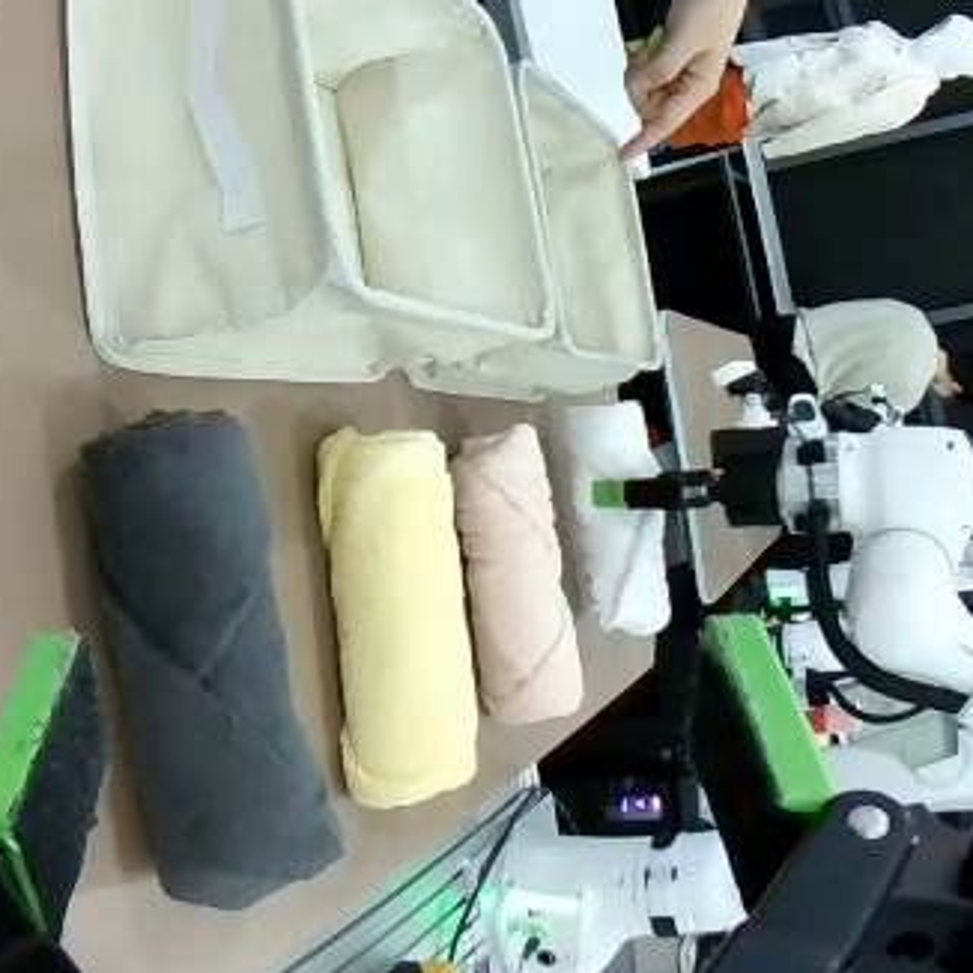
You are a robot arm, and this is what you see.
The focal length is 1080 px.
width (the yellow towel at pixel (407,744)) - 7.2 centimetres.
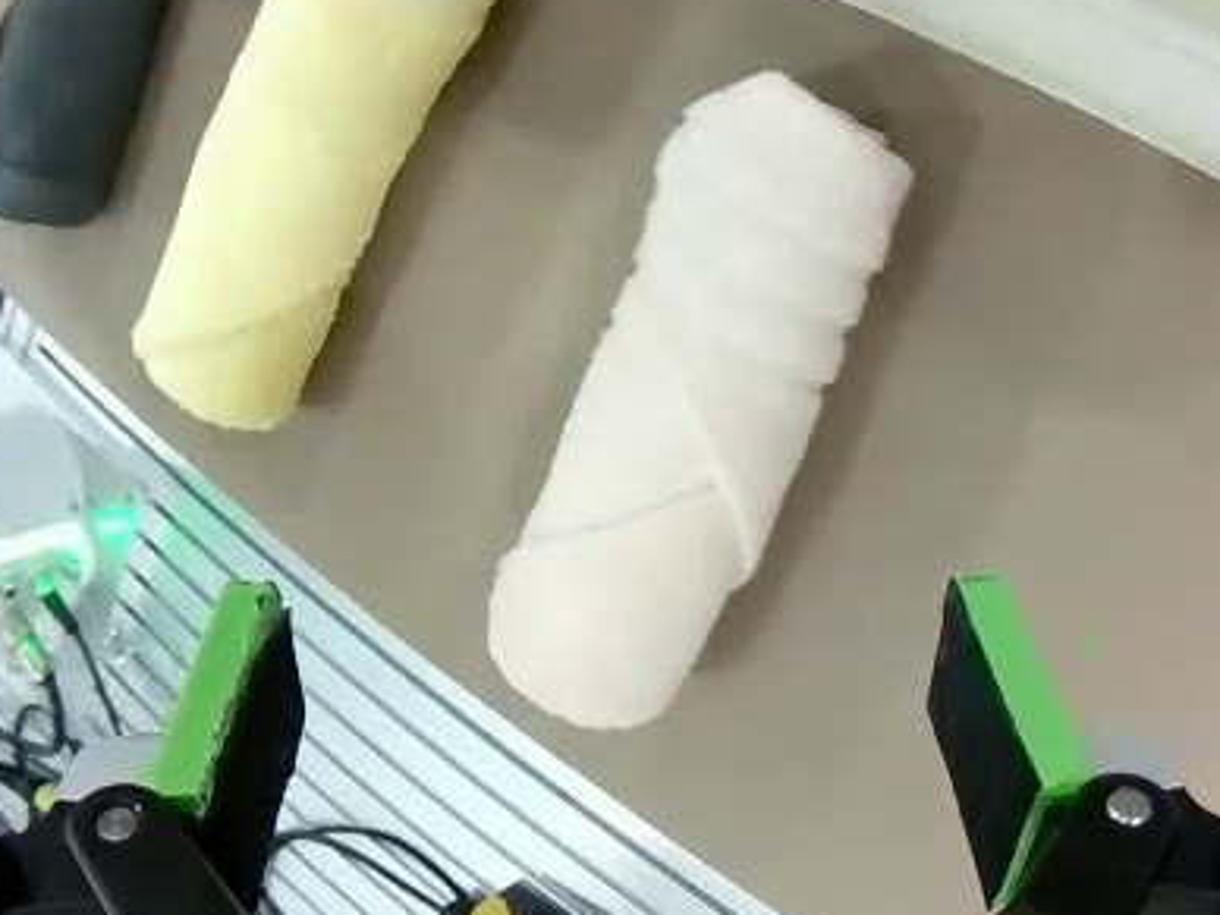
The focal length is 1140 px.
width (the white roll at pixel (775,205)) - 7.1 centimetres.
